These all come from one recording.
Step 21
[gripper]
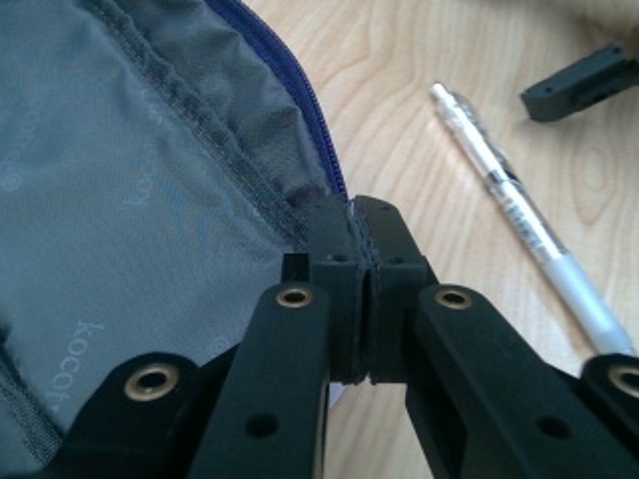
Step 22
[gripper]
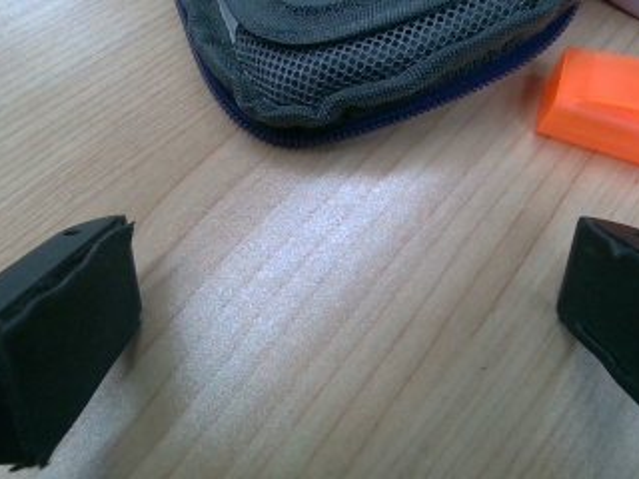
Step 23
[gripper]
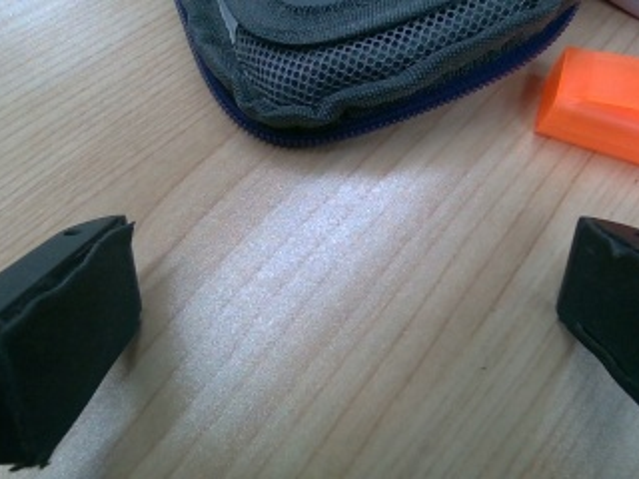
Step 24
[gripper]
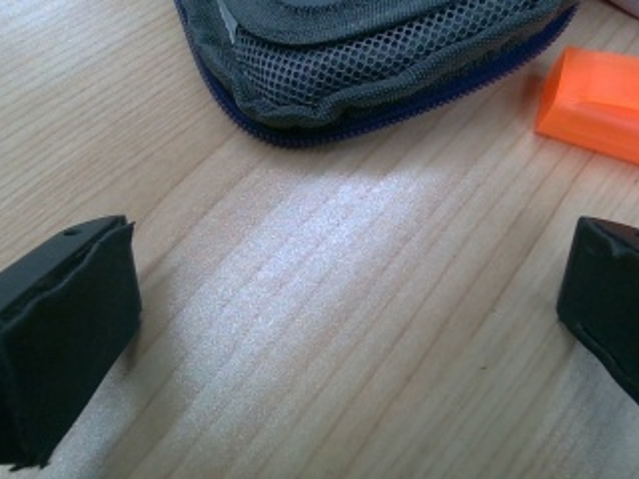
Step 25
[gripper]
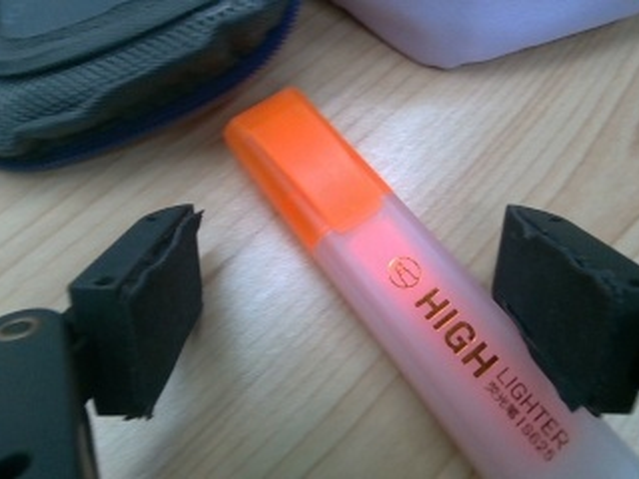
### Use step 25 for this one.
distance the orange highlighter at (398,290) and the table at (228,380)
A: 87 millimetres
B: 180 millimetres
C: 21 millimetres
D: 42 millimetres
D

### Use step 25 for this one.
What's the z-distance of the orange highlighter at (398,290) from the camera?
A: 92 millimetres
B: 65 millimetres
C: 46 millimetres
A

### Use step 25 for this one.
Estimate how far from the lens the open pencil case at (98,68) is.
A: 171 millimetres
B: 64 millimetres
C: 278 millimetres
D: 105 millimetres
D

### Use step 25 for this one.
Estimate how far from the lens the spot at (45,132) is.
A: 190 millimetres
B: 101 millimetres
B

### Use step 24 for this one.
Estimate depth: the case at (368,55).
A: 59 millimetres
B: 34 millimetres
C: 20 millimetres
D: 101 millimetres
D

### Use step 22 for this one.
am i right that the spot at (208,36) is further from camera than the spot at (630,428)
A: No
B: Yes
B

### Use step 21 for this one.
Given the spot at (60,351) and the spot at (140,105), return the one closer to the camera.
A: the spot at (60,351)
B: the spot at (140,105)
A

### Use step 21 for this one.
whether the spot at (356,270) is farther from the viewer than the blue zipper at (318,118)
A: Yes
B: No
B

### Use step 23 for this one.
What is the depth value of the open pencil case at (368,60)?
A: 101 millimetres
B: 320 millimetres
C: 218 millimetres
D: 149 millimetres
A

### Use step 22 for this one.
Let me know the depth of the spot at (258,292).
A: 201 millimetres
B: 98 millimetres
B

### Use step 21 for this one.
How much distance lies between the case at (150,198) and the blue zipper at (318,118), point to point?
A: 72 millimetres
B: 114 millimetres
A

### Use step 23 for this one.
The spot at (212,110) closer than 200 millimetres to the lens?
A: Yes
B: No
A

